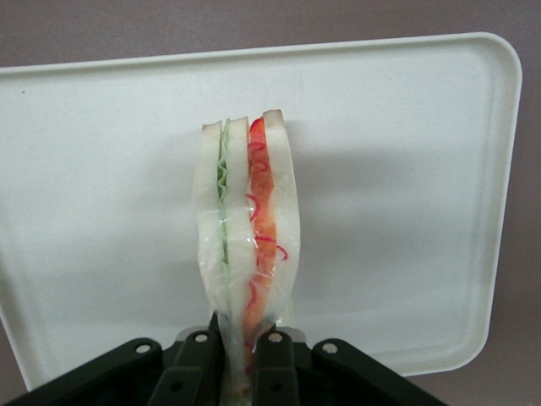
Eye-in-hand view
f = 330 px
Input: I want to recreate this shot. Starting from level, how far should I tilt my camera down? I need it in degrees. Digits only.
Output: 74
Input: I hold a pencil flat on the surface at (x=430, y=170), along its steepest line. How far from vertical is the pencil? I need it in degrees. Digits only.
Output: 90
